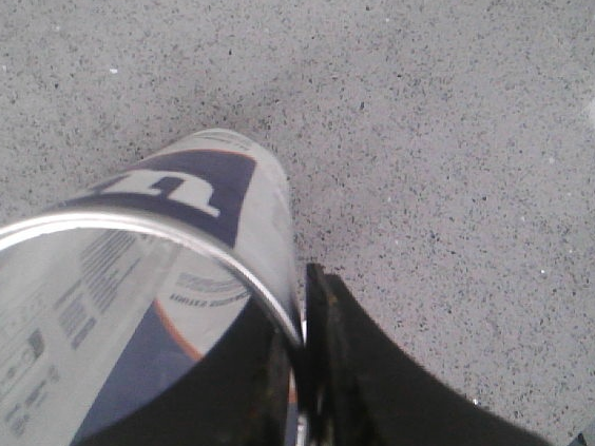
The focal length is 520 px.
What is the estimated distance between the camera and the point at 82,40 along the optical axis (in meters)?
0.295

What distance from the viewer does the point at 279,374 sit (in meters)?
0.089

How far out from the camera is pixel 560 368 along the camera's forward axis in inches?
12.68

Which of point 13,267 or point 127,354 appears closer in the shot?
point 13,267

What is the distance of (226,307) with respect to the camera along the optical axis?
0.594ft

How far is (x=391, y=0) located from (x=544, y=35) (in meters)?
0.109

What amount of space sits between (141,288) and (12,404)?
5.2 centimetres

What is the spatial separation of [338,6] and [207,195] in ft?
0.801

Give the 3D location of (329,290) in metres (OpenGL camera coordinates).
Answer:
(0.007, -0.014, -0.110)

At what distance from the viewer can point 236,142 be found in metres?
0.265

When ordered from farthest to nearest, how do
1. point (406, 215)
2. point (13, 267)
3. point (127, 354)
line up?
point (406, 215) > point (127, 354) > point (13, 267)

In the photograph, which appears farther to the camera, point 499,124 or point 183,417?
point 499,124

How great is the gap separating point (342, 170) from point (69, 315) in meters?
0.197

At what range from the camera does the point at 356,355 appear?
82 millimetres

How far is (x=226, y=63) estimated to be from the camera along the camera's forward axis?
11.98 inches

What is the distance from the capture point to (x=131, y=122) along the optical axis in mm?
295

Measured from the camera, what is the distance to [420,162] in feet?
1.051

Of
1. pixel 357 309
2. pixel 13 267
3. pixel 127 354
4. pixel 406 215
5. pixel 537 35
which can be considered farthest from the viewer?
pixel 537 35

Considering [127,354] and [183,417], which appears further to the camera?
[127,354]

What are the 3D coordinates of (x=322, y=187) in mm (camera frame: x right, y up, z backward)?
(15, 21, -307)

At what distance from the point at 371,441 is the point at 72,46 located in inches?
11.68

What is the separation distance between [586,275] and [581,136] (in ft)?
0.300

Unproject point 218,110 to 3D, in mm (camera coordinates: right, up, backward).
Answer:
(-46, 66, -301)
